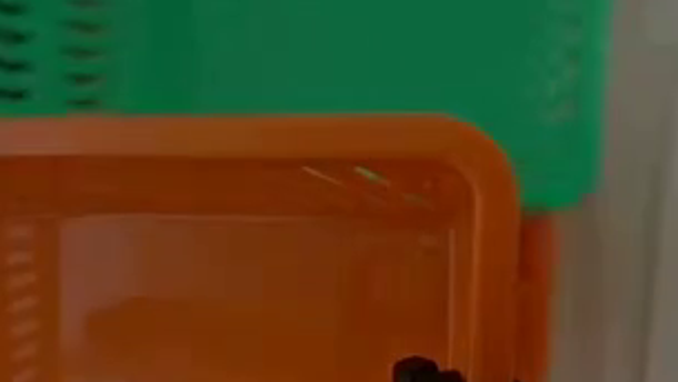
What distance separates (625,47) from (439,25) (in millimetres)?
45

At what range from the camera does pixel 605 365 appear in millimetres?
169

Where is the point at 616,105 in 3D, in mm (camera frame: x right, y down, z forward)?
(66, -20, 169)

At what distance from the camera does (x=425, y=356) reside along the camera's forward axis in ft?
0.544

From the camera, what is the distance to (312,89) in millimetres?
196

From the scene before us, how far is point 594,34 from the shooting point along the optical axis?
0.171 metres

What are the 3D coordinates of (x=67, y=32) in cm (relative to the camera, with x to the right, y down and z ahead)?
(-7.1, -4.1, 20.5)

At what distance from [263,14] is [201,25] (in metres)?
0.020

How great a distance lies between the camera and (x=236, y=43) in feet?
0.677

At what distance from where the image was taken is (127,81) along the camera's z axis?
0.707ft

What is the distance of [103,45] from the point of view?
0.696ft

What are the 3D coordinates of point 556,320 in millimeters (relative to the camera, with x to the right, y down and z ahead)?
(54, 32, 172)

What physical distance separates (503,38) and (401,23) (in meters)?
0.026

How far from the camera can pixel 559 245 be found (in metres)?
0.173

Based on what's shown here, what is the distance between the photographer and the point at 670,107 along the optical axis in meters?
0.165
